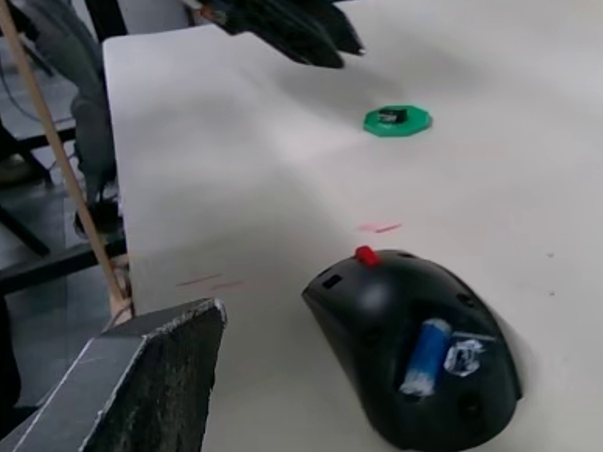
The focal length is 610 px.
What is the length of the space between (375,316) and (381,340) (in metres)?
0.012

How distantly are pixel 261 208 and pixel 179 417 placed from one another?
0.276m

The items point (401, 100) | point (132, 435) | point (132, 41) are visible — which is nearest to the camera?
point (132, 435)

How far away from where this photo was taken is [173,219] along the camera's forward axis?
0.360 metres

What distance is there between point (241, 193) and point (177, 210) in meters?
0.038

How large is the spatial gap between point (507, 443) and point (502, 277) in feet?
0.306

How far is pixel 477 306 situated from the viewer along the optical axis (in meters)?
0.230

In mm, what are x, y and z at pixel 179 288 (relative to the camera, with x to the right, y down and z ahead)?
(-58, 30, 303)

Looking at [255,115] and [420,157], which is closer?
[420,157]

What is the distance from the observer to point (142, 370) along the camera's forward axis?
72 mm

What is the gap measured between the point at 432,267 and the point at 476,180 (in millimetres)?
122

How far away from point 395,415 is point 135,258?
182mm

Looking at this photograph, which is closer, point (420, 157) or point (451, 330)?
point (451, 330)

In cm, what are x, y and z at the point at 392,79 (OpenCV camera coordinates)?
(7.6, -12.0, 50.8)

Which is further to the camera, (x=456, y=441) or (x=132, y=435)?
(x=456, y=441)

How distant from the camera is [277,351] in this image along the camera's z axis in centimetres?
25.7

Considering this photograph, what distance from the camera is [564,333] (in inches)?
9.34

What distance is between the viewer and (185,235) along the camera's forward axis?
345mm

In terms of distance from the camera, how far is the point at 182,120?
19.19 inches

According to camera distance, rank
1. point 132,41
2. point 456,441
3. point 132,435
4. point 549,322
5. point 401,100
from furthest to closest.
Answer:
point 132,41 > point 401,100 > point 549,322 > point 456,441 > point 132,435

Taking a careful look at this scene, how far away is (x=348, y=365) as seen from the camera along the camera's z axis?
0.753ft

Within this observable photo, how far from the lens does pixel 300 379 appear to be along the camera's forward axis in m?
0.241

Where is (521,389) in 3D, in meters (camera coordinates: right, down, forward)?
(0.083, 0.061, 0.217)
